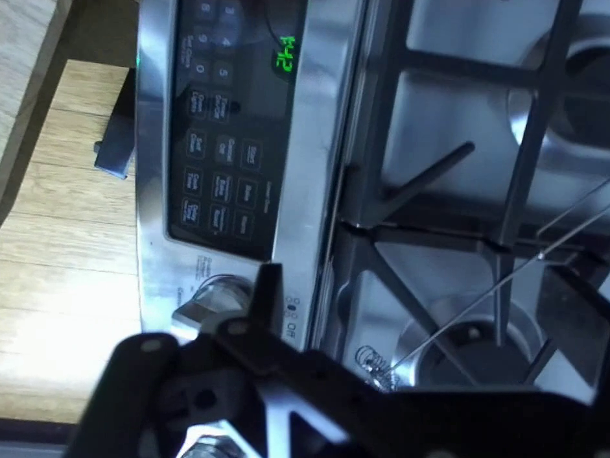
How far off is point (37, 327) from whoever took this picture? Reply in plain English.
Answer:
Point (37, 327) lies at roughly 135.3 cm from the camera.
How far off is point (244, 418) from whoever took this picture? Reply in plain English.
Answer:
Point (244, 418) lies at roughly 11.6 cm from the camera.
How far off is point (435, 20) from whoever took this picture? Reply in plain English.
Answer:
Point (435, 20) lies at roughly 28.5 cm from the camera.
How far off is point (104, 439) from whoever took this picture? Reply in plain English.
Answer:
Point (104, 439) lies at roughly 8.2 cm from the camera.
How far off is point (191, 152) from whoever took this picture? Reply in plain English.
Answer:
Point (191, 152) lies at roughly 33.6 cm from the camera.
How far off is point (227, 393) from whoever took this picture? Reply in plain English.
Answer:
Point (227, 393) lies at roughly 11.5 cm from the camera.
